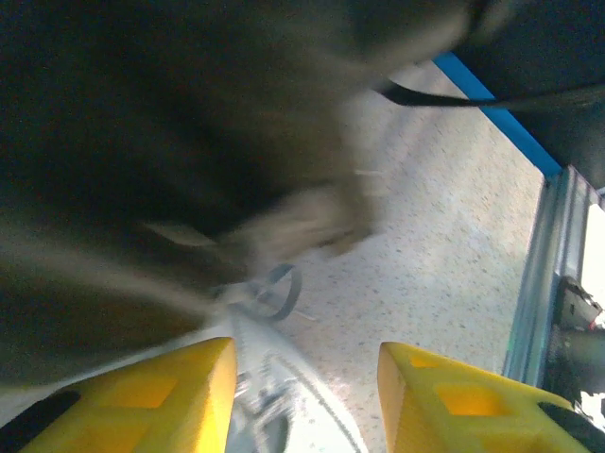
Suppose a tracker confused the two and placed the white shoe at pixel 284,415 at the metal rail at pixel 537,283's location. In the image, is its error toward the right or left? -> right
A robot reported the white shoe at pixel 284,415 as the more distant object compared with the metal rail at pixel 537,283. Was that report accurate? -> no
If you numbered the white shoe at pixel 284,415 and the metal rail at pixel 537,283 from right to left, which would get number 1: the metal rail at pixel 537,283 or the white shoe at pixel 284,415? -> the metal rail
